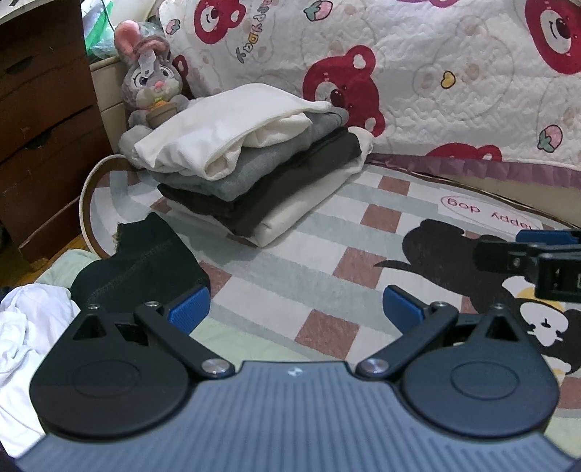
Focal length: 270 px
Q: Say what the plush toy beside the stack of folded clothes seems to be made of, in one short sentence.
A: It seems to be made of soft, fuzzy fabric.
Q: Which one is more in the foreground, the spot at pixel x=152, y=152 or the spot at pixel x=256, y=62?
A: The spot at pixel x=152, y=152 is in front.
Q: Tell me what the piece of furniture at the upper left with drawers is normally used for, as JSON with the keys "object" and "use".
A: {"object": "chest of drawers", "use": "storing clothes and other belongings"}
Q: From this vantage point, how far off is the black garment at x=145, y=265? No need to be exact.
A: The camera is 401 mm from the black garment at x=145, y=265.
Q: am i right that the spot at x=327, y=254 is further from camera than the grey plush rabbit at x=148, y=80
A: No
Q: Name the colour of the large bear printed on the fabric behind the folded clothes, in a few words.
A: Red
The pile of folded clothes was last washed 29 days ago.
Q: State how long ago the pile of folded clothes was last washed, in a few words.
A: 29 days ago
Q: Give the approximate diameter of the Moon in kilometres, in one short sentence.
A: The Moon is about 3,475 kilometres in diameter.
